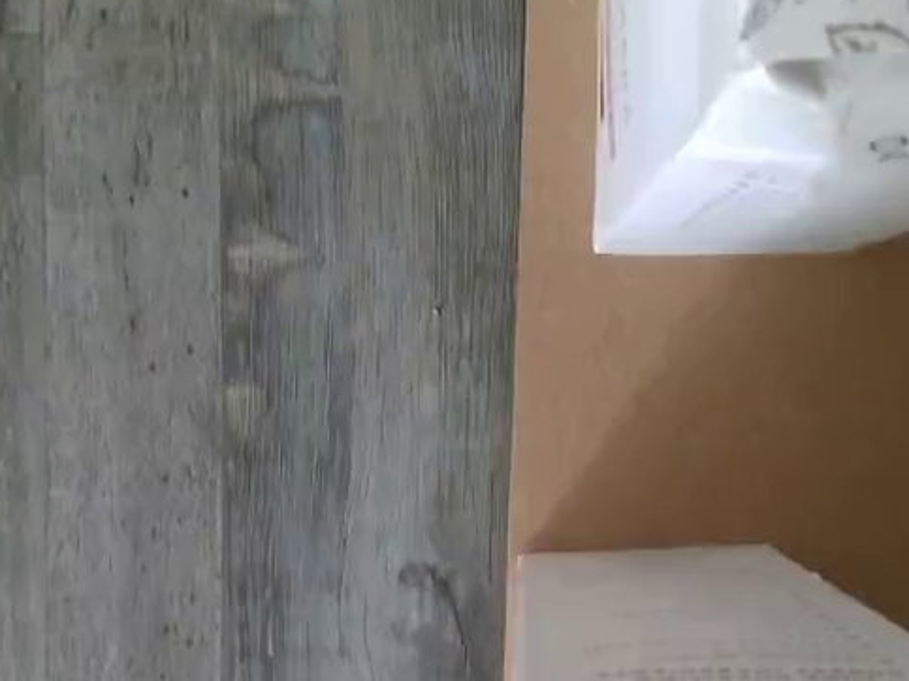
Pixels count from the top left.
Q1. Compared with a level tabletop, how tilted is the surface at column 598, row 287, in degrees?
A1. 5

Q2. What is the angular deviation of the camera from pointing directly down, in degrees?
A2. 1

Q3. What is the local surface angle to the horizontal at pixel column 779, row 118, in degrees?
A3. 89

